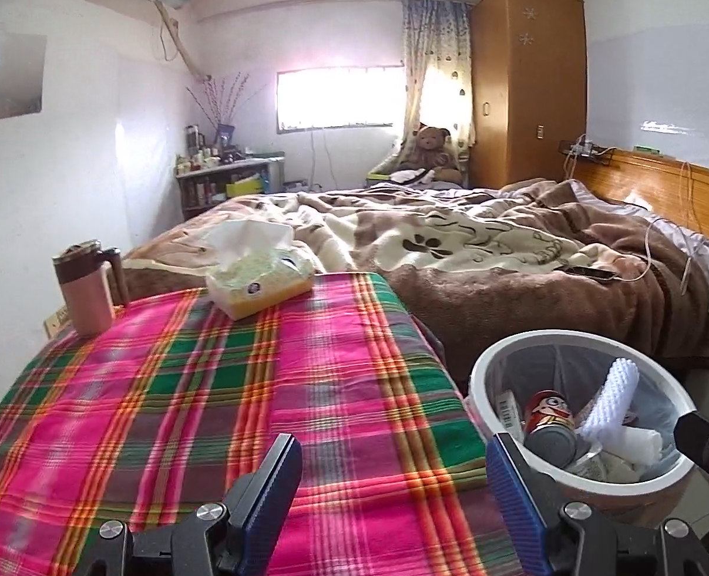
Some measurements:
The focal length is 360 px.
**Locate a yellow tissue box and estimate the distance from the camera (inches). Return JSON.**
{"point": [260, 280], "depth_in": 17.9}

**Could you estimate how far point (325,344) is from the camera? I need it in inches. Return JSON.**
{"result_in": 15.2}

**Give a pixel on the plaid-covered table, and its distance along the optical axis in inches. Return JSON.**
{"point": [195, 404], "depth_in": 11.9}

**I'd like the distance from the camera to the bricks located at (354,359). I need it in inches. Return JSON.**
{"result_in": null}

